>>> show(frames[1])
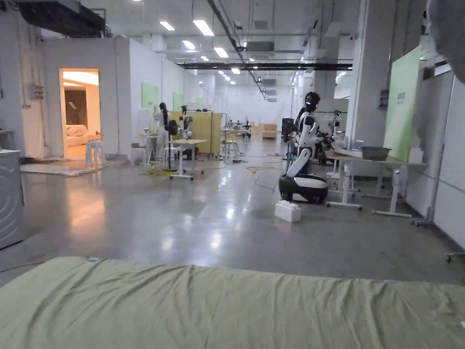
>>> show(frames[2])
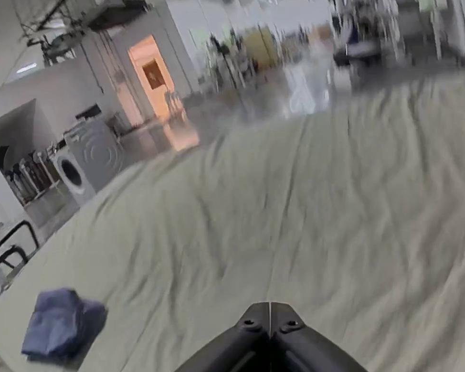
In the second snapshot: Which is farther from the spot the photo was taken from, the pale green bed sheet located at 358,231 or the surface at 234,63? surface at 234,63
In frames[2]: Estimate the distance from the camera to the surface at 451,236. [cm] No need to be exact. 30
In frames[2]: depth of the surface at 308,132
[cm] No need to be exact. 83
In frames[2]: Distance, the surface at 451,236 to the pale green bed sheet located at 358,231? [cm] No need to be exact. 15
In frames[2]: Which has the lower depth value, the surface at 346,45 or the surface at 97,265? surface at 97,265
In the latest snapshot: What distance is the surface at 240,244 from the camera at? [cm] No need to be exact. 51
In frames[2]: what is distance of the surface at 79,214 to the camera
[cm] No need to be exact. 116
